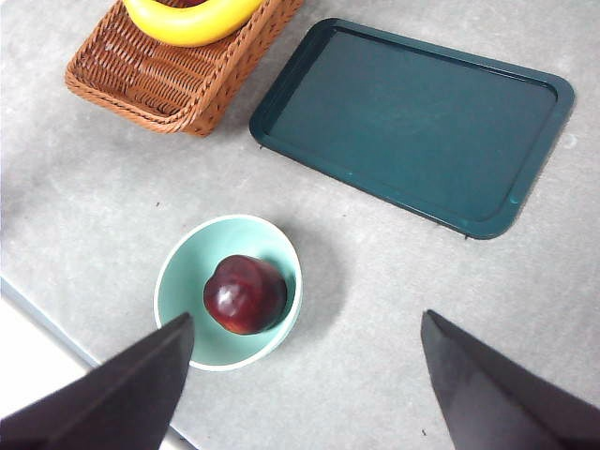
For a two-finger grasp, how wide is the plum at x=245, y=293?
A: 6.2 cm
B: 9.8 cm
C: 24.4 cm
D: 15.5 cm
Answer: A: 6.2 cm
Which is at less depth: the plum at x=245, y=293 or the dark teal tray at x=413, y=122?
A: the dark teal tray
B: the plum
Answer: B: the plum
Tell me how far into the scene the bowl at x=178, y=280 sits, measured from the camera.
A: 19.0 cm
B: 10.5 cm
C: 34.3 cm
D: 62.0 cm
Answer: C: 34.3 cm
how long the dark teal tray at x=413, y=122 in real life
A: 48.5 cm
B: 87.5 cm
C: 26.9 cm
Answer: C: 26.9 cm
